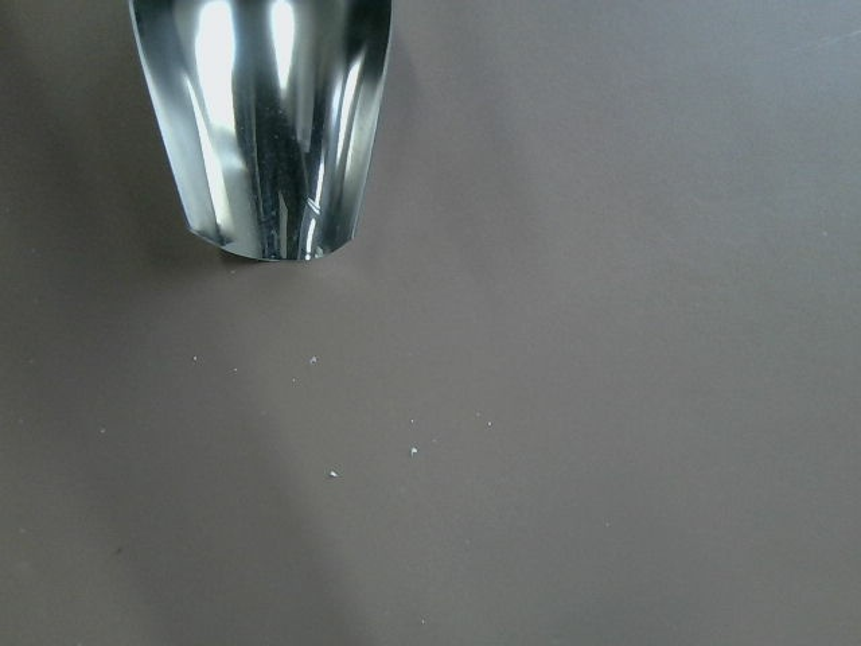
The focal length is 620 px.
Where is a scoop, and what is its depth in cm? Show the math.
Position in the image: (267, 86)
Opposite edges: (160, 129), (376, 129)
Size in the image = 376 - 160 = 216 px
True size ≈ 8.3 cm
Distance from the camera = focal length * true size / size in the image = 620 * 8.3 / 216 = 23.8 cm
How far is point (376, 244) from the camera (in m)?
0.281
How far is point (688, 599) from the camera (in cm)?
31.4
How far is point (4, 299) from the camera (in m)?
0.273
